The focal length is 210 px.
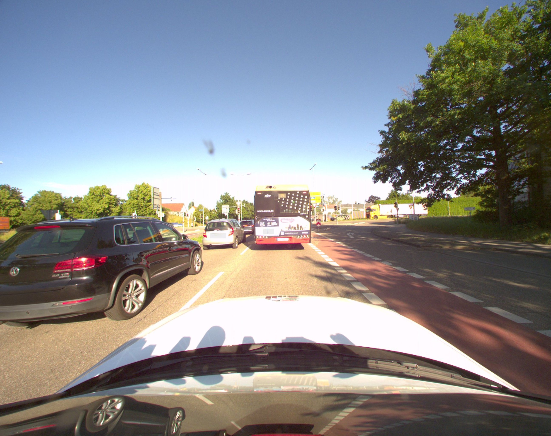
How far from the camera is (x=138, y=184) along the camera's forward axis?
56433 mm

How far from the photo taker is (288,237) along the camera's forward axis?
30.5 feet

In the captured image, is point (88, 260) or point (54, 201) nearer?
point (88, 260)

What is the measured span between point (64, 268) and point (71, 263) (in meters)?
0.09

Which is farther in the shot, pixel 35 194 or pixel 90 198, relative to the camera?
pixel 35 194

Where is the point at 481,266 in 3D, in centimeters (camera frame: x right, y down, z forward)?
(607, 146, 620)

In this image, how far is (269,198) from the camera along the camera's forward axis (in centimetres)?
918

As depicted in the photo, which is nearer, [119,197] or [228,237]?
[228,237]

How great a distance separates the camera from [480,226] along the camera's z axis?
11.7 m

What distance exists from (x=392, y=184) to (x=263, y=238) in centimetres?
1071

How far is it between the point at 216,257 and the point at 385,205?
5556 centimetres

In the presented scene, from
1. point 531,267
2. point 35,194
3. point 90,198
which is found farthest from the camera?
point 35,194

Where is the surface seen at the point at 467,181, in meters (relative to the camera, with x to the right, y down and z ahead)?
(14.25, -2.64, 15.63)

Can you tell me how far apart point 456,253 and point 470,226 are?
20.2ft

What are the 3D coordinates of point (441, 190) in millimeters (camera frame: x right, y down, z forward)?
(12323, -1984, 15657)

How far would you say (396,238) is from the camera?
1246 centimetres

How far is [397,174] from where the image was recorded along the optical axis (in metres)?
14.2

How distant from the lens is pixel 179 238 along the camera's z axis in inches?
216

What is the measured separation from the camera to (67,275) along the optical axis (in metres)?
2.72

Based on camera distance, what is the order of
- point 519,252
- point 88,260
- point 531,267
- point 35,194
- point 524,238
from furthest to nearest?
point 35,194
point 524,238
point 519,252
point 531,267
point 88,260

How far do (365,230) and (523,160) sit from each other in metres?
11.7

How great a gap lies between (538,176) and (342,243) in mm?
14916

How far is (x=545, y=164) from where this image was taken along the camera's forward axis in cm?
1338
